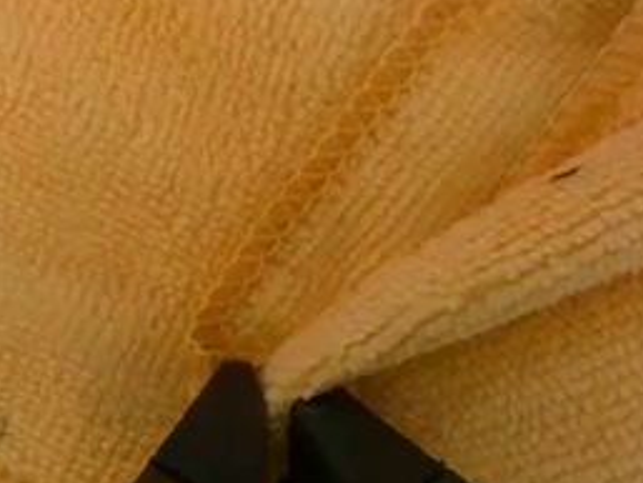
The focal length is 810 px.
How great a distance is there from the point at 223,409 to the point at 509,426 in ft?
0.12

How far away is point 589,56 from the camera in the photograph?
113 millimetres

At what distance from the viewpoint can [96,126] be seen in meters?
0.11

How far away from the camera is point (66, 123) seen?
0.345 feet

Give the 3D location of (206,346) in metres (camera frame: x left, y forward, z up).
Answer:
(0.016, 0.106, -0.014)

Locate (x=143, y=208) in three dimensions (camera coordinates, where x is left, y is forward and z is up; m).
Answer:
(0.024, 0.106, 0.004)

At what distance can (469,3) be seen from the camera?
11.1 cm

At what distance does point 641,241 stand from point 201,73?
2.26 inches

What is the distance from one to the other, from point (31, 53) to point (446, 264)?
61mm

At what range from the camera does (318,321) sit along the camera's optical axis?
100 mm

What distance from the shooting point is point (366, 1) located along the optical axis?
4.34 inches

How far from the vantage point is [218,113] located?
10.8cm

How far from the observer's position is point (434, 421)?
103mm

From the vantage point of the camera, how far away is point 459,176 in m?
0.11

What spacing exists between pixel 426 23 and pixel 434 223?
2.6 cm

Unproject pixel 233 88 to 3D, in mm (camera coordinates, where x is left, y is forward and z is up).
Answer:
(12, 108, 20)

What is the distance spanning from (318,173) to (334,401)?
31 mm

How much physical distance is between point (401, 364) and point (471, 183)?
25 millimetres
